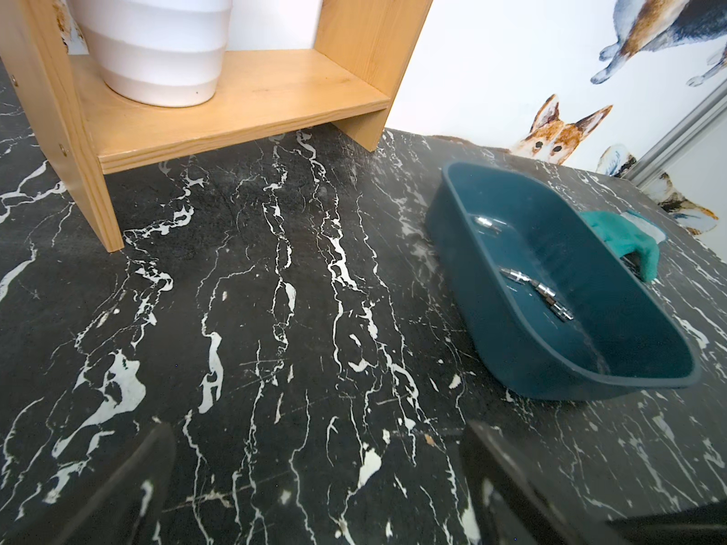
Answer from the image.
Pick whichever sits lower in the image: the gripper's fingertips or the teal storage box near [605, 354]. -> the gripper's fingertips
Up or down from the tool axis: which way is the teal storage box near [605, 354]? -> down
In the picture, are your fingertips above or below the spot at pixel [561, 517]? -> above
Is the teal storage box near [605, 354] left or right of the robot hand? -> right
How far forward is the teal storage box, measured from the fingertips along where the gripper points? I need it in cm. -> 15.9 cm
